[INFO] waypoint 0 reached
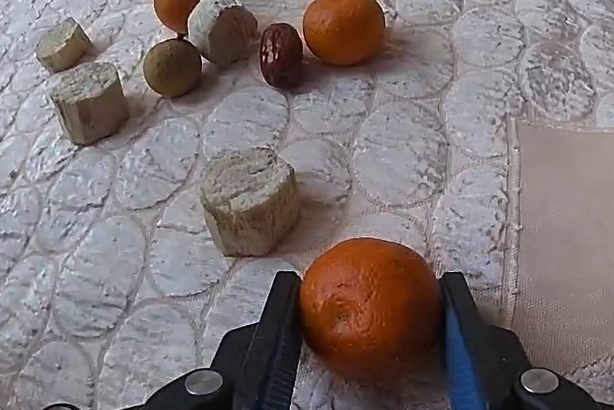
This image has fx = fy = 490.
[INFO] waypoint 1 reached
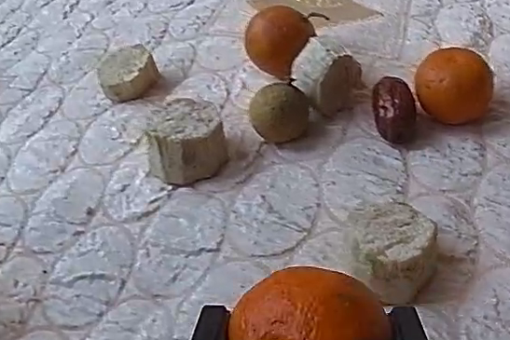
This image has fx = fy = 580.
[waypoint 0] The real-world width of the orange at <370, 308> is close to 32 millimetres.
